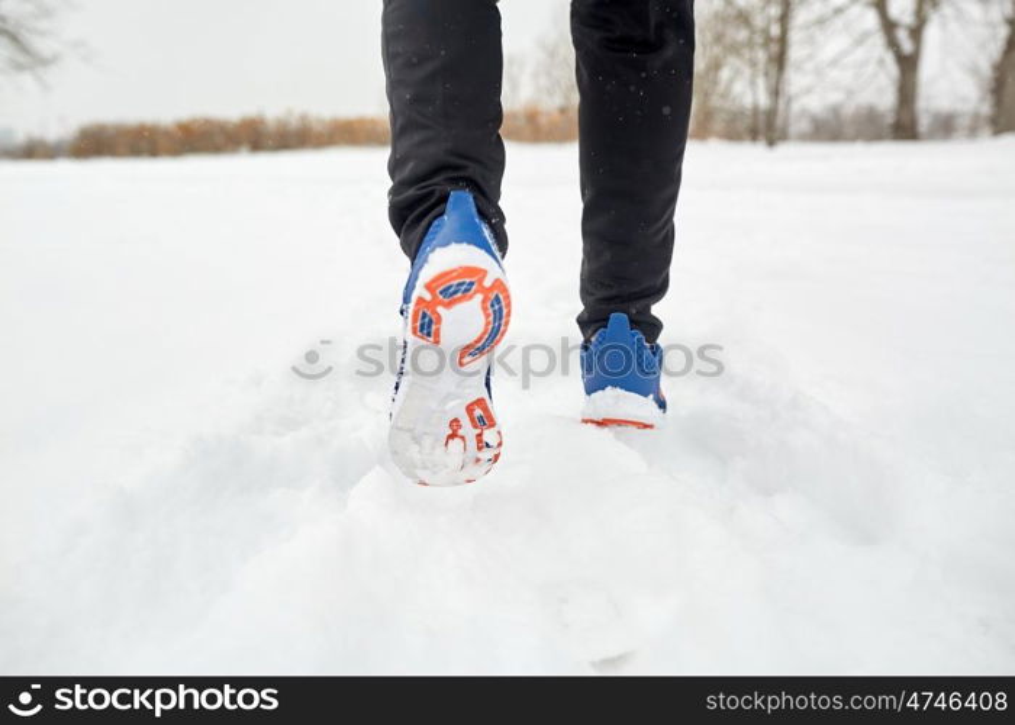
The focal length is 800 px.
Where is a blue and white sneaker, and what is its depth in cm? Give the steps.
Position in the image: (451, 351)
Edges: (440, 485), (463, 192)
Size in the image = √((463 − 440)² + (485 − 192)²) = 294 px
Actual size ≈ 28.0 cm
Depth = focal length × actual size ÷ size in the image = 800 × 28.0 ÷ 294 = 76.2 cm
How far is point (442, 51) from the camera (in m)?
0.73
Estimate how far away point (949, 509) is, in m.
0.80
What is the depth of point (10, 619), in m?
0.64
